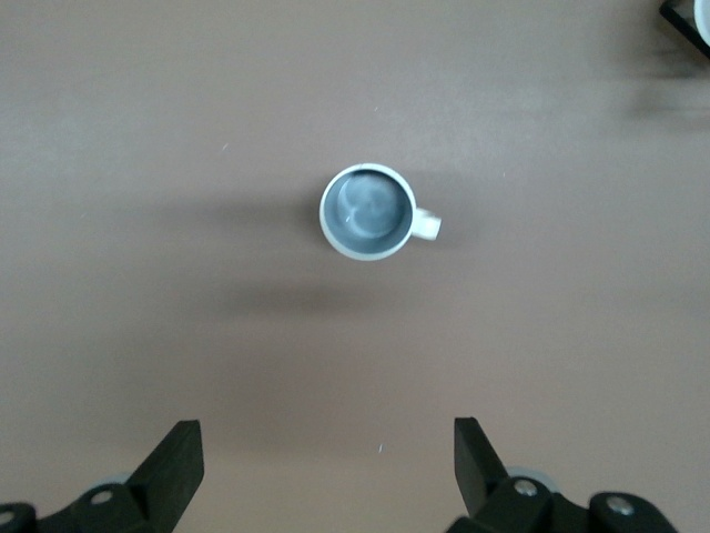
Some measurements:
[INFO] distance from camera to the surface at <460, 481> (mm): 138
[INFO] line length the surface at <695, 345> to the surface at <230, 280> (mm): 531
[INFO] camera proximity the surface at <69, 411> vs the surface at <344, 118>: surface at <344, 118>
[INFO] the surface at <230, 280> depth estimate (mm): 495
[INFO] lens-to-surface at <560, 217> distance (mm): 454
